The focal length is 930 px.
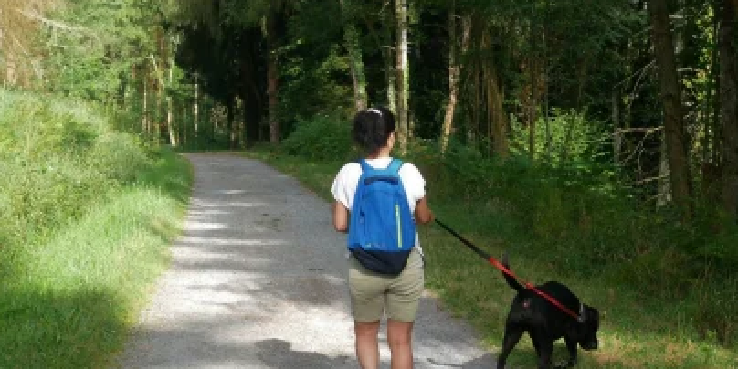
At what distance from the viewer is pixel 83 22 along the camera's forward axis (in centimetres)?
3584

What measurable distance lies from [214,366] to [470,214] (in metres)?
9.09

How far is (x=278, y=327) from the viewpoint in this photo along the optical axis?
316 inches

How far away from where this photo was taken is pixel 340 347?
7.44 m

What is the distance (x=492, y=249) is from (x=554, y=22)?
4.79 m

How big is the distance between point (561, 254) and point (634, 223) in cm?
99

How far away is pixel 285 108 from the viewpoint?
40914 mm

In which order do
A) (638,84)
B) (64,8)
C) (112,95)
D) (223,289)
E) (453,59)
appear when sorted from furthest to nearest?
(112,95), (64,8), (453,59), (638,84), (223,289)

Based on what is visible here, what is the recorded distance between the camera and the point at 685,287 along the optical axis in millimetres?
9756

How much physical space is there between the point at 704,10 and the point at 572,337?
11457 millimetres

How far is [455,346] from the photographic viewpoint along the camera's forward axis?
763 centimetres

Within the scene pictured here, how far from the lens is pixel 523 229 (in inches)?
535

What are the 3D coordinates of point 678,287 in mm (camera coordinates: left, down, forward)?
(-3152, 1056, 9774)

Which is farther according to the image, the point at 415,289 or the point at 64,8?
the point at 64,8

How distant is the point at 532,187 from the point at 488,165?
10.6 feet

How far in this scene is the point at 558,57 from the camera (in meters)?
15.5

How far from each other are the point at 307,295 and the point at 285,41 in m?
32.1

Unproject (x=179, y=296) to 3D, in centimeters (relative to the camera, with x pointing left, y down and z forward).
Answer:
(186, 111, 905)

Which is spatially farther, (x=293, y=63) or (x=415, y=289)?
(x=293, y=63)

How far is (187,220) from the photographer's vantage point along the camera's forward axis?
49.0ft

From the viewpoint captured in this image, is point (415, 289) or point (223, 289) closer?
point (415, 289)

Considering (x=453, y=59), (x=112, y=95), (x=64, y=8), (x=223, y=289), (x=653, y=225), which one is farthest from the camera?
(x=112, y=95)

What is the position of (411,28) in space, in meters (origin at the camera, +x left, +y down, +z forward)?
(-1.42, -5.25, 31.57)
